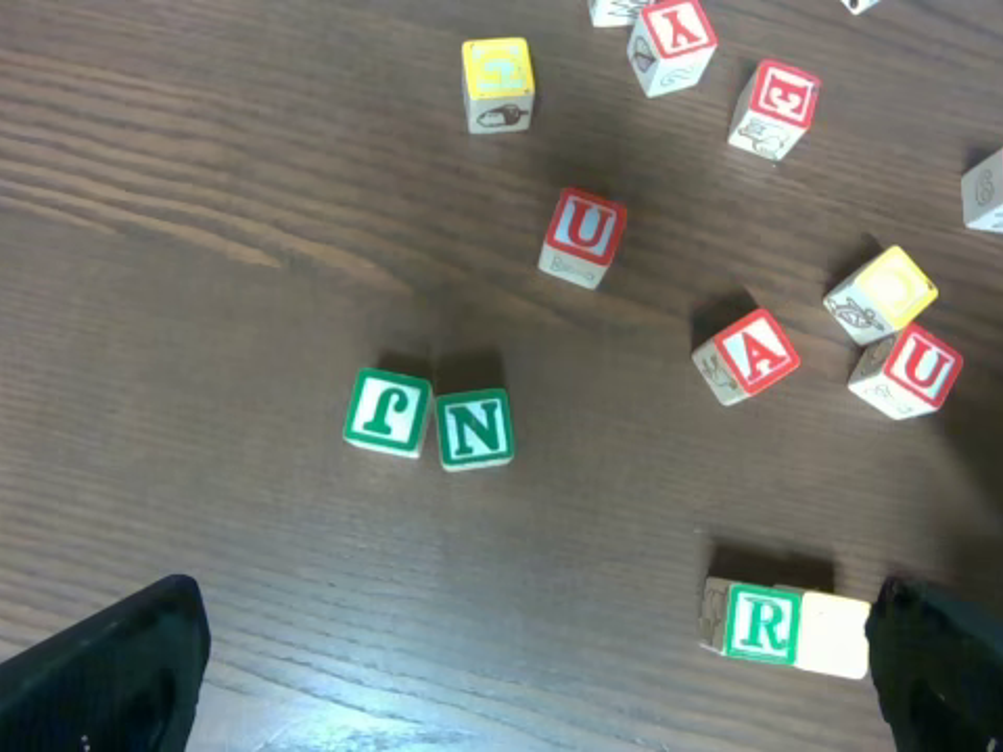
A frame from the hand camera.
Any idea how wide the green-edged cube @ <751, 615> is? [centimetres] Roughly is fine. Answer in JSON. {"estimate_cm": 4}
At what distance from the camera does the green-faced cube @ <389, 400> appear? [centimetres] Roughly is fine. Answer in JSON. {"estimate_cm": 27}
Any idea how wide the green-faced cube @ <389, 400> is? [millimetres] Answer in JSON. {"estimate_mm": 31}
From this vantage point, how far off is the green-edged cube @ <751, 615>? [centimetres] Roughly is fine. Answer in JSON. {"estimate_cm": 27}
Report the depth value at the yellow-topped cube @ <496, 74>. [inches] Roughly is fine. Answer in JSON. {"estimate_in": 12}
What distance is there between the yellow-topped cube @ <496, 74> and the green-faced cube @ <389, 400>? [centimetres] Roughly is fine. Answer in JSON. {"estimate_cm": 16}
